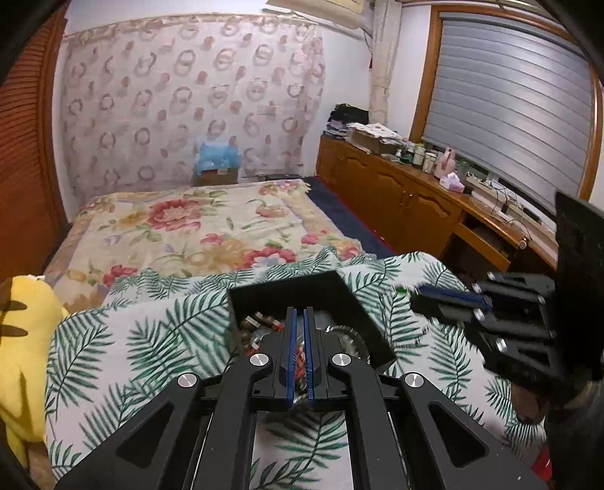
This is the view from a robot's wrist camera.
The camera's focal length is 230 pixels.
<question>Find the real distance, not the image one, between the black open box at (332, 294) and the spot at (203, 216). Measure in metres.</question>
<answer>0.874</answer>
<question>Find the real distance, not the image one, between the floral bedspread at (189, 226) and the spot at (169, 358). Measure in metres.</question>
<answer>0.802</answer>
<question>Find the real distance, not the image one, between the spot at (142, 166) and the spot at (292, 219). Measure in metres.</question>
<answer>1.436</answer>
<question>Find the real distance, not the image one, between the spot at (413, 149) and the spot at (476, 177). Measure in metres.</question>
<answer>0.563</answer>
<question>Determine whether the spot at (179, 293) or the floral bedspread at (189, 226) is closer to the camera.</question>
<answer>spot at (179, 293)</answer>
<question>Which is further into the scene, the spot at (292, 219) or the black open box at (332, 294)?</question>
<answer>spot at (292, 219)</answer>
